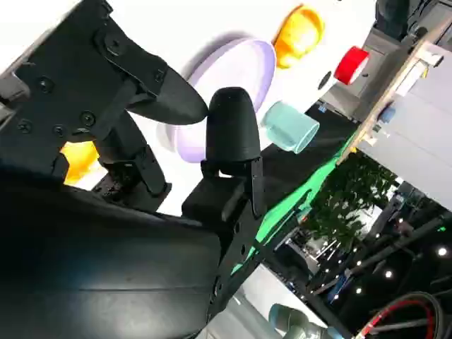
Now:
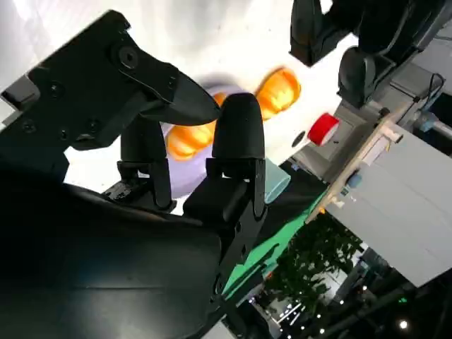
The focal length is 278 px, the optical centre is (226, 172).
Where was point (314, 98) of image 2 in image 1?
[339, 33]
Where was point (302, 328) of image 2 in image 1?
[339, 261]
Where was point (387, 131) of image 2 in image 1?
[424, 54]
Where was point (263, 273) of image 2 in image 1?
[298, 217]
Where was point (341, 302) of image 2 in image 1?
[377, 236]
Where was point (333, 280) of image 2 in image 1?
[368, 215]
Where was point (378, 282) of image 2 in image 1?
[415, 214]
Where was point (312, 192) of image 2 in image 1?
[342, 133]
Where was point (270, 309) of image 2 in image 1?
[306, 247]
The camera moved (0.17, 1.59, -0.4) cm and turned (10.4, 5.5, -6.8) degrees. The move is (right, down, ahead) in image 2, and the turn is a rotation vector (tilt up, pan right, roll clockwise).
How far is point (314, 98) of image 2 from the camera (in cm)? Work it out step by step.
Match in image 1: (339, 33)
Lens distortion: small
Without the rotation = (339, 33) rotated by (-10.4, -5.5, 6.8) degrees = (314, 106)
Parallax in y = 106 - 98 = 8 px, too small to triangulate
Depth ≈ 64.0 cm
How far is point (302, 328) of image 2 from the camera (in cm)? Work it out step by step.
Match in image 1: (339, 261)
Lens distortion: small
Without the rotation = (339, 261) rotated by (-10.4, -5.5, 6.8) degrees = (302, 329)
Parallax in y = 329 - 328 = 1 px, too small to triangulate
Depth ≈ 382.4 cm
